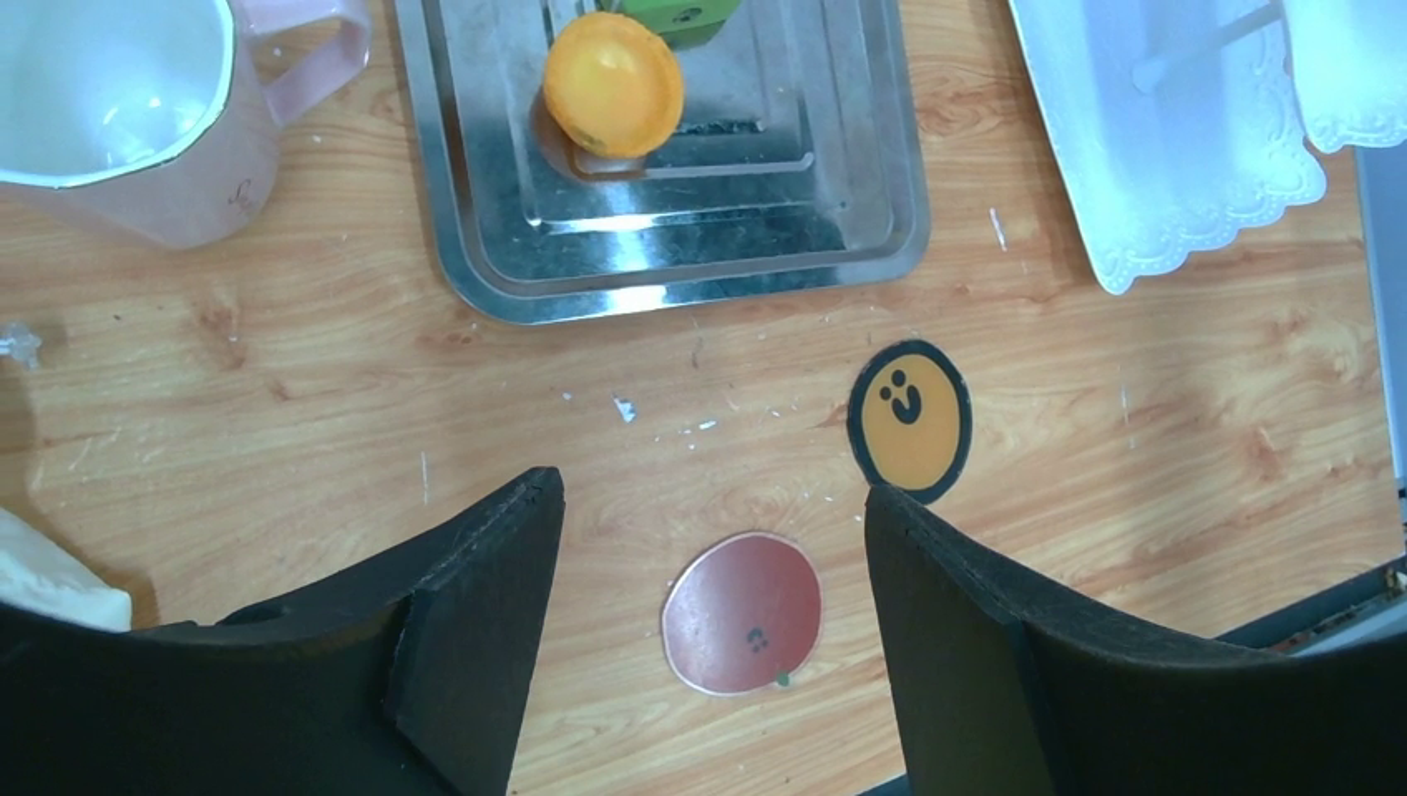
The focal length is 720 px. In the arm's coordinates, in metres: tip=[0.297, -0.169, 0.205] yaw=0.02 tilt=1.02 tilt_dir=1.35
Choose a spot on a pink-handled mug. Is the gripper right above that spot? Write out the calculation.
Pink-handled mug: at (143, 116)
Spot straight below the gripper: (563, 480)
Error right in the image ≈ -0.165 m
Error up in the image ≈ 0.132 m
Image right, in the arm's axes = (cos(yaw), sin(yaw)) = (cos(0.02), sin(0.02)) = (1.000, 0.020)
Image up, in the arm's axes = (-sin(yaw), cos(yaw)) = (-0.020, 1.000)
Move = error right × image right + error up × image up = -0.165 × (1.000, 0.020) + 0.132 × (-0.020, 1.000) = (-0.168, 0.129) m
Target = tip + move = (0.297, -0.169) + (-0.168, 0.129) = (0.129, -0.040) m
Distance to move = √((-0.168)² + 0.129²) = 0.212 m
Lined up (within 0.02 m)? 0.212 ≥ 0.02, so no
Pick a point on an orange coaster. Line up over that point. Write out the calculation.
Orange coaster: at (911, 402)
Spot straight below the gripper: (563, 480)
Error right in the image ≈ 0.191 m
Error up in the image ≈ 0.046 m
Image right, in the arm's axes = (cos(yaw), sin(yaw)) = (cos(0.02), sin(0.02)) = (1.000, 0.020)
Image up, in the arm's axes = (-sin(yaw), cos(yaw)) = (-0.020, 1.000)
Move = error right × image right + error up × image up = 0.191 × (1.000, 0.020) + 0.046 × (-0.020, 1.000) = (0.190, 0.050) m
Target = tip + move = (0.297, -0.169) + (0.190, 0.050) = (0.487, -0.119) m
Distance to move = √(0.190² + 0.050²) = 0.196 m
Already lined up (within 0.02 m)? 0.196 ≥ 0.02, so no
